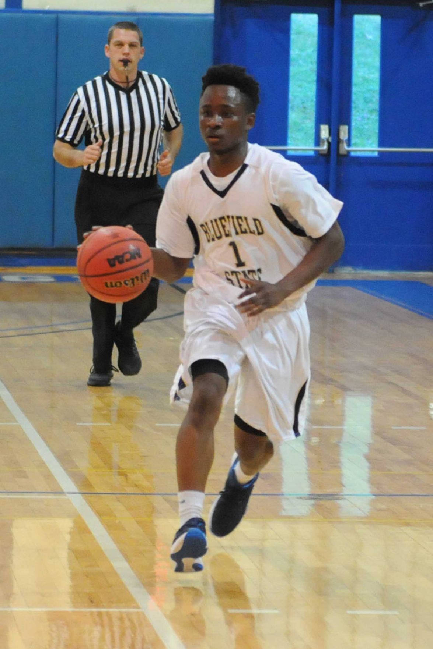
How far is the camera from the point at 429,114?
24140 millimetres

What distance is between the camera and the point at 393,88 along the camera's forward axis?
23.9 meters

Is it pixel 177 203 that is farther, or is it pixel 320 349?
pixel 320 349

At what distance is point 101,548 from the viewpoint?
778 centimetres

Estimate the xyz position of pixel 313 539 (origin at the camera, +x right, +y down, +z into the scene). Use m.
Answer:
(0.34, 0.75, 8.09)

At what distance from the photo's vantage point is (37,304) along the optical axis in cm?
1894

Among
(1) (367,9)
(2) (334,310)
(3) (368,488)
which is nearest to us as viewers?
(3) (368,488)

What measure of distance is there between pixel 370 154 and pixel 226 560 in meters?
16.6

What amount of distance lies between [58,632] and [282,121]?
17911 mm

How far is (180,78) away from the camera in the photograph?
23.5 meters

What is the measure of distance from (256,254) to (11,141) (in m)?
16.1

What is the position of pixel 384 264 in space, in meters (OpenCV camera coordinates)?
(1.77, -0.63, 24.41)

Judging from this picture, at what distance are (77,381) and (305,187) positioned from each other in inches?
242

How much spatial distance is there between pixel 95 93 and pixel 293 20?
35.9 ft

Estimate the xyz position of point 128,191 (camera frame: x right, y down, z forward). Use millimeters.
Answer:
(-500, -756, 13138)

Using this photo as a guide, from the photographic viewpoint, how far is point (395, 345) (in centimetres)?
1600

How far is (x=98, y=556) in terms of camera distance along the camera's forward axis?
7617 millimetres

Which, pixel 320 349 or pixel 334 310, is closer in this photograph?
pixel 320 349

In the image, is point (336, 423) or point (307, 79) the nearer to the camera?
point (336, 423)

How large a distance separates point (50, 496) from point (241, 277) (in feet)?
5.92

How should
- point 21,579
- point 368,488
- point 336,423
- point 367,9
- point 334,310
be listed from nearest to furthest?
point 21,579 < point 368,488 < point 336,423 < point 334,310 < point 367,9

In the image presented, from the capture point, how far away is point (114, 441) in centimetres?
1072

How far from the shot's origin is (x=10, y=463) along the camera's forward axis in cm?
994
